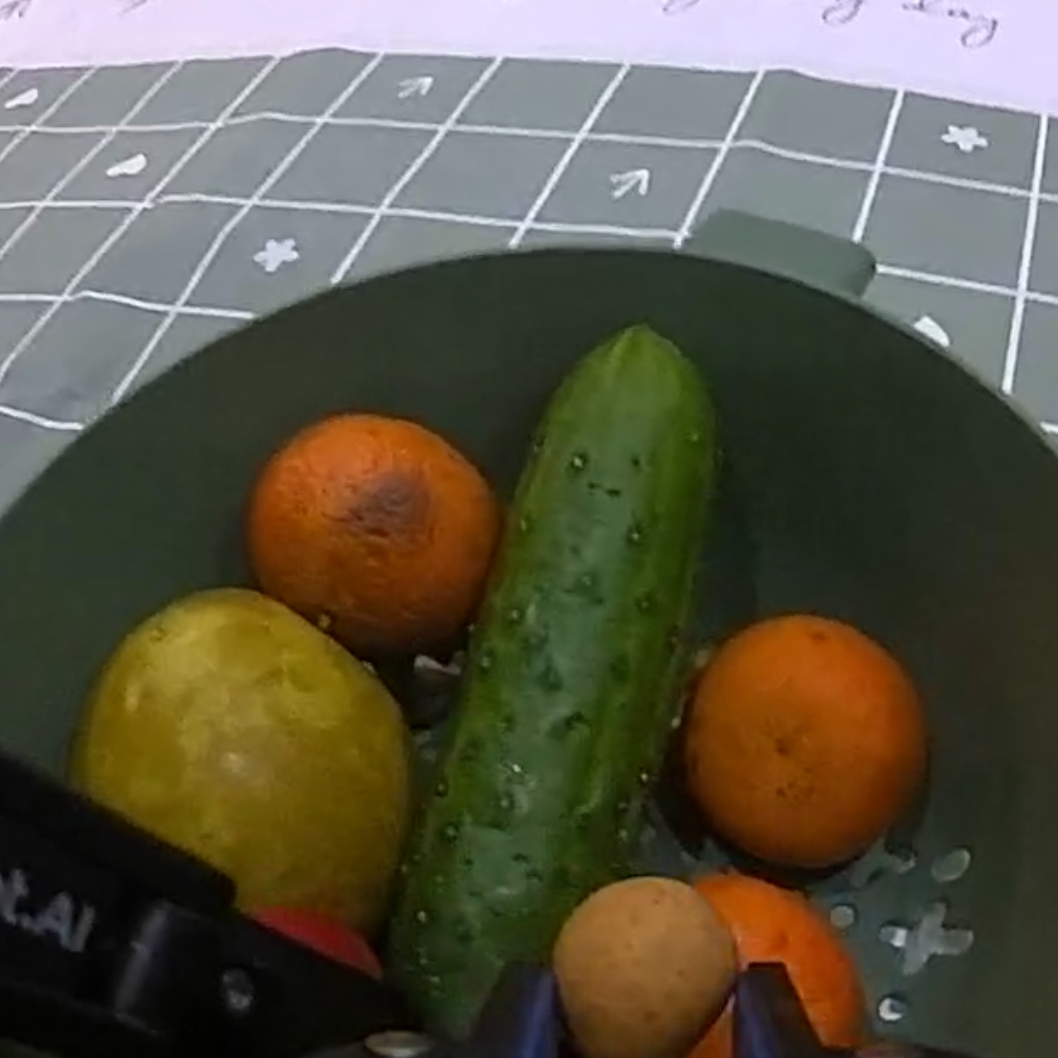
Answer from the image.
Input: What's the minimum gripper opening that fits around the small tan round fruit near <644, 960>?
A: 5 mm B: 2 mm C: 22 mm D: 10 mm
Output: C: 22 mm
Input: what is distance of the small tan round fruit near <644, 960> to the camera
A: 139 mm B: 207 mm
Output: A: 139 mm
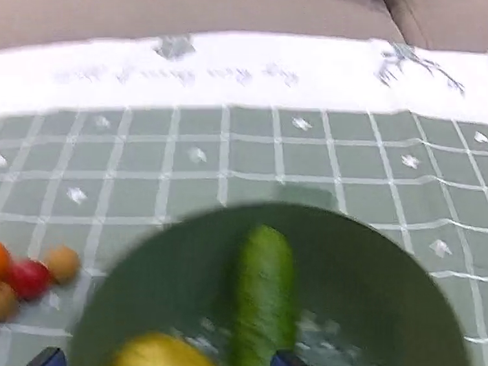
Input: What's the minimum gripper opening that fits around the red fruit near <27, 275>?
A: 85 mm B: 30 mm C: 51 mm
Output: B: 30 mm
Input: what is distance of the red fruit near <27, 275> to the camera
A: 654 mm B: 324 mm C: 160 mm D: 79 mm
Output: B: 324 mm
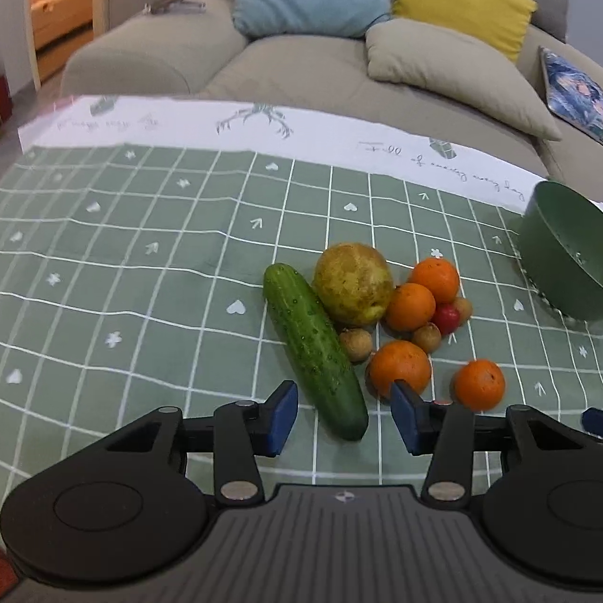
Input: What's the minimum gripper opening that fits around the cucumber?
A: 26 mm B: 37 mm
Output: B: 37 mm
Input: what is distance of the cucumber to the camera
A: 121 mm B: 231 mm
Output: B: 231 mm
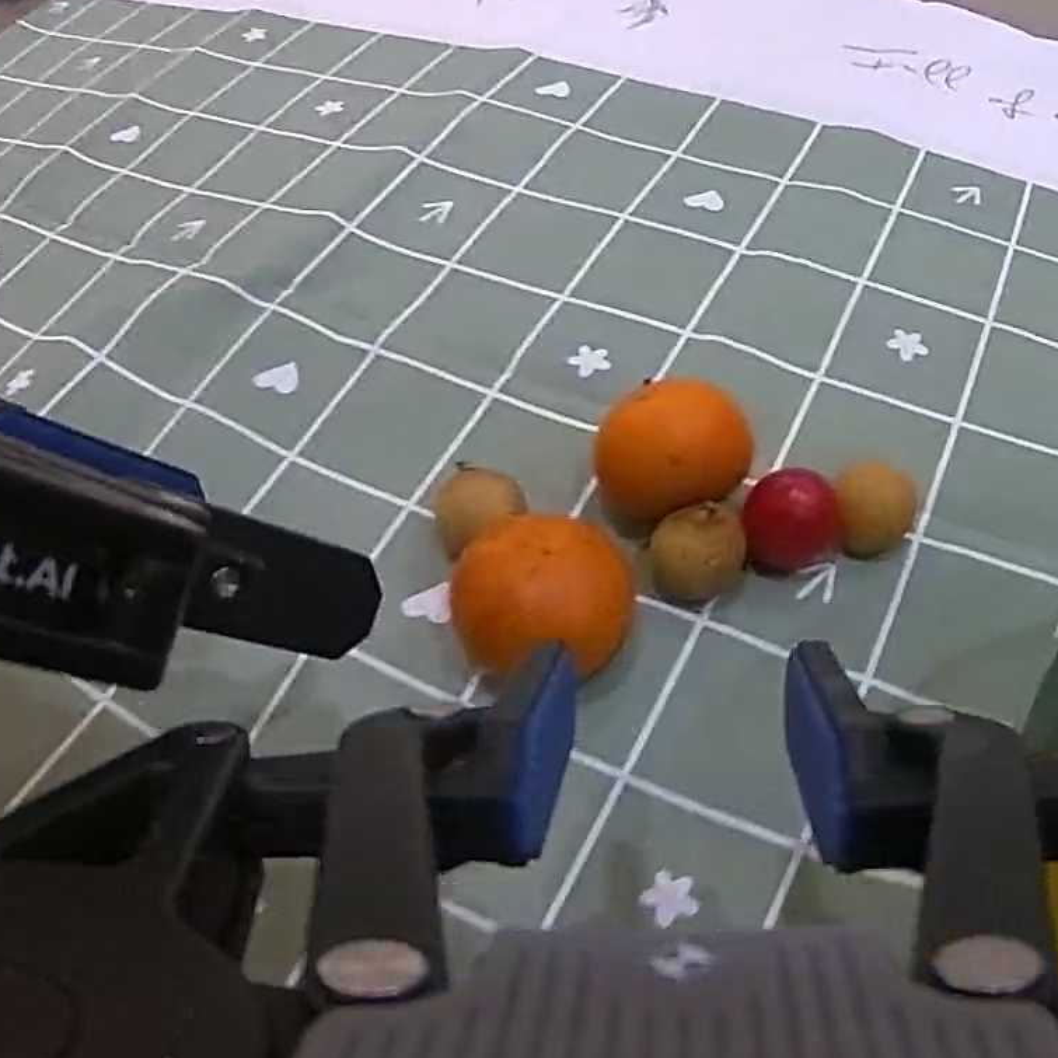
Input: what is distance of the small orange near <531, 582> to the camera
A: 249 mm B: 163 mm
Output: A: 249 mm
